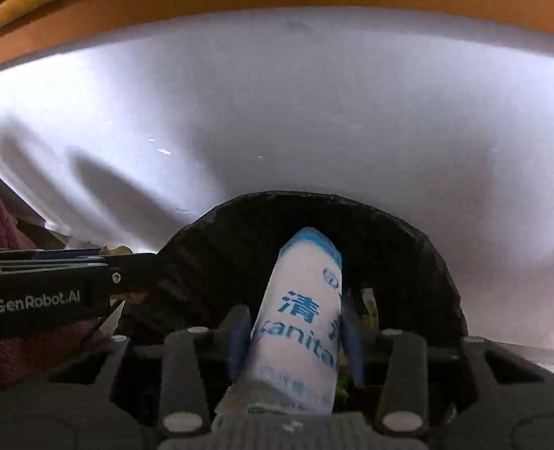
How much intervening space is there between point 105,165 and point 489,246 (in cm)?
45.5

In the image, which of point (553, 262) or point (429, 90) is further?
point (553, 262)

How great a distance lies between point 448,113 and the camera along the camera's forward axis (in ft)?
0.710

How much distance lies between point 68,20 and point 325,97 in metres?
0.199

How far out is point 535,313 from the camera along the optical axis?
1.262 feet

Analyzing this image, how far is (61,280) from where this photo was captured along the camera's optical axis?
0.114 metres

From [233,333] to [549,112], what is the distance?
8.71 inches

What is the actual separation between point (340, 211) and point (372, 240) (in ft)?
0.120

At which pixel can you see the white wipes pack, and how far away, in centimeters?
(299, 321), 12.3 centimeters

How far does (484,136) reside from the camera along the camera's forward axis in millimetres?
219

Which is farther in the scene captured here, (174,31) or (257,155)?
(257,155)

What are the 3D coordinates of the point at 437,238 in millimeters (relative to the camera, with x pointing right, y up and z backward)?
(152, -13, -335)

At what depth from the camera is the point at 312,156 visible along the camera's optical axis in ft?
0.991

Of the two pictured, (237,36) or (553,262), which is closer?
(237,36)

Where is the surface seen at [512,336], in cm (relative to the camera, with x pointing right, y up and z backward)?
(33.6, -16.1, -44.8)

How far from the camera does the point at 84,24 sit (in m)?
0.217

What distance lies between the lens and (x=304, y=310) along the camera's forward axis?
0.128 m

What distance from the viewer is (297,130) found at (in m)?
0.282
